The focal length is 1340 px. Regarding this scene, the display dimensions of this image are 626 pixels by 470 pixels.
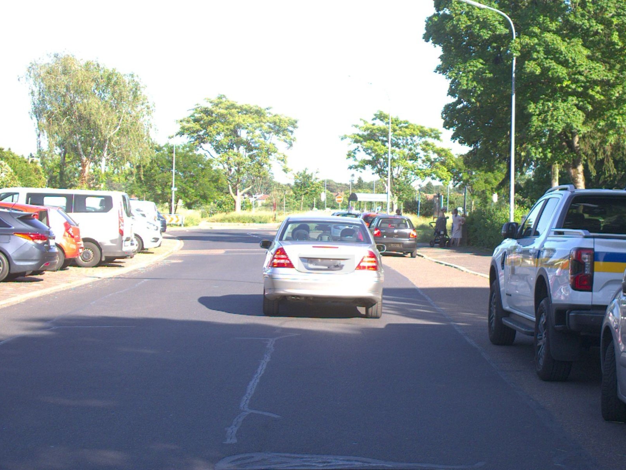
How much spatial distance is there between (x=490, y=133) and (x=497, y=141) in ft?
4.91

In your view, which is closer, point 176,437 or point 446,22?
point 176,437

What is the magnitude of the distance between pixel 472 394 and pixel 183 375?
8.84ft

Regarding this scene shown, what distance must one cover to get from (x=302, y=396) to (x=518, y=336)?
502 cm

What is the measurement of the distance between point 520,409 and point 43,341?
6573 millimetres

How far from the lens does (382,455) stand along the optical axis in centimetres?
884

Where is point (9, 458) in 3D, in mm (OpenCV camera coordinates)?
(-1872, 1368, 8272)

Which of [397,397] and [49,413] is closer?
[49,413]

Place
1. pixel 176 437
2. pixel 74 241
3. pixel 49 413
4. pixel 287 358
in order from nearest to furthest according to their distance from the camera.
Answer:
1. pixel 176 437
2. pixel 49 413
3. pixel 287 358
4. pixel 74 241

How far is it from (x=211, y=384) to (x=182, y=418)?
1.84 m

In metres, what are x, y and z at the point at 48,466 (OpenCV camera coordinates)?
(-1.60, 1.39, 8.10)

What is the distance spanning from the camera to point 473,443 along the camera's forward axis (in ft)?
30.8

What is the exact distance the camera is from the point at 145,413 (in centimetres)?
1018

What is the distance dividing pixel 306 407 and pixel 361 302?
7.26 metres

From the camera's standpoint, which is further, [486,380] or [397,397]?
[486,380]

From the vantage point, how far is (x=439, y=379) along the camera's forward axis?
12.7 m

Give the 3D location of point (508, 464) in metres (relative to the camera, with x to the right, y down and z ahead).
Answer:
(1.27, 1.48, 8.70)

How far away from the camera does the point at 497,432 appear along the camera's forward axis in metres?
9.83

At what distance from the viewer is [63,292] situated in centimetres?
2398

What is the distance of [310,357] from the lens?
14.1m

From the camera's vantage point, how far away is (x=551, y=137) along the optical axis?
5019cm

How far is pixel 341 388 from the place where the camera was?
11.7m

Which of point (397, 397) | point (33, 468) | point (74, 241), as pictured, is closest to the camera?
point (33, 468)
